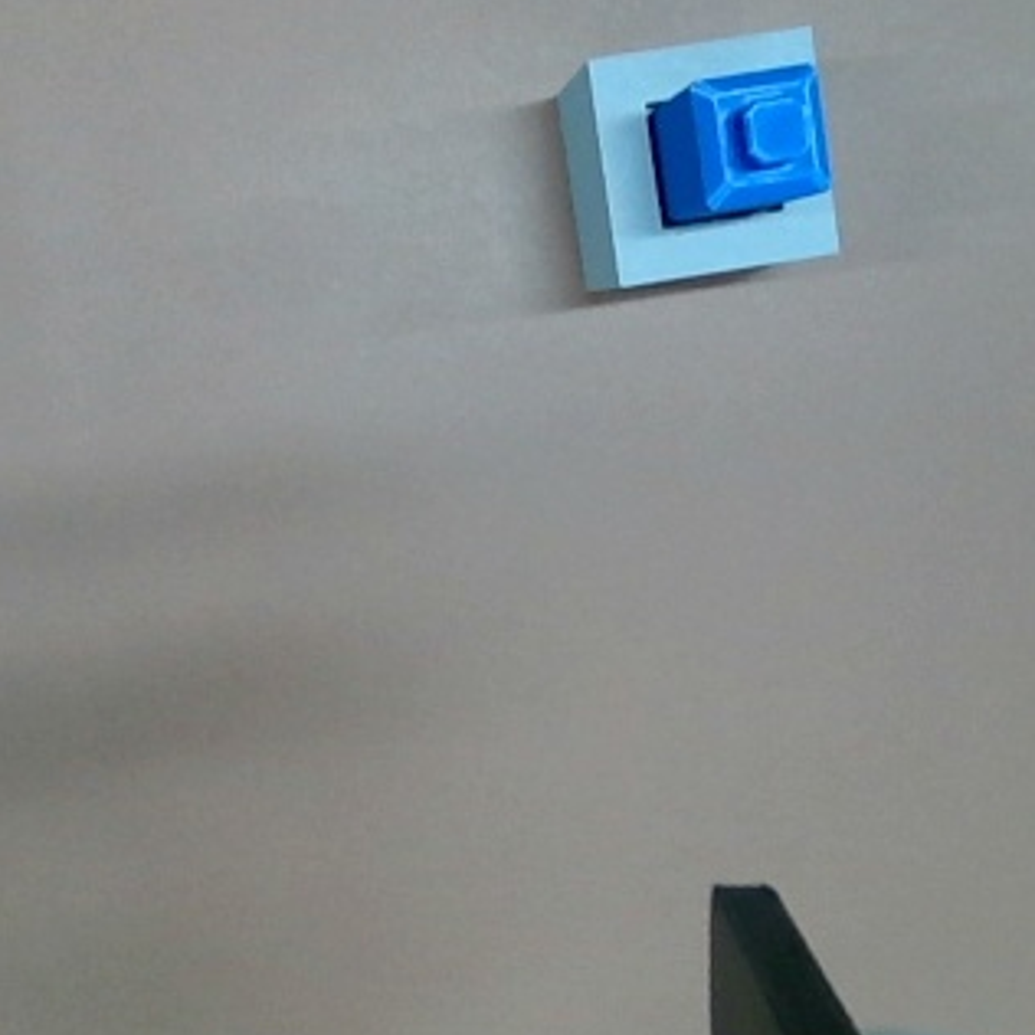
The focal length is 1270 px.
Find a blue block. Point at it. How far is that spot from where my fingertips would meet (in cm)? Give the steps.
Where the fingertips would meet: pixel (348, 881), depth: about 15.5 cm
Blue block: pixel (633, 247), depth: about 50.4 cm
Forward = object depth - fingertip depth = 50.4 - 15.5 = 34.9 cm
Right of the fingertips: about 9.2 cm
Down from the fingertips: about -13.3 cm
Distance = sqrt(forward^2 + right^2 + down^2) = sqrt(34.9^2 + 9.2^2 + (-13.3)^2) = 38.5 cm
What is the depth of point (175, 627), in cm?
58.4
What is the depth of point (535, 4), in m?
0.565
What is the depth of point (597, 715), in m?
0.596
